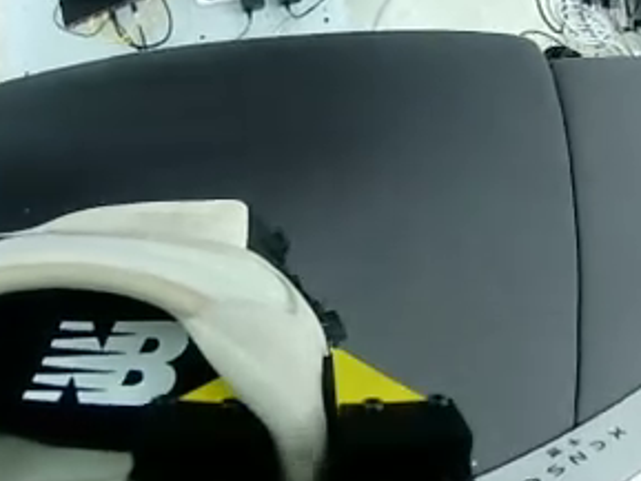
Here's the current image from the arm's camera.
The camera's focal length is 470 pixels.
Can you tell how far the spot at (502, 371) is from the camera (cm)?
I'd estimate 37.8 cm.
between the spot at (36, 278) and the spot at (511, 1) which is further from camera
The spot at (511, 1) is the more distant one.
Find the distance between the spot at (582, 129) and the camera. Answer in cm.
37.2 cm.
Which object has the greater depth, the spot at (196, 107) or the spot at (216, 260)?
It's the spot at (196, 107).
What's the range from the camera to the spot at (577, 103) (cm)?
It's about 36.9 cm away.
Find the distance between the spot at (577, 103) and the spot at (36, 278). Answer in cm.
43.0 cm
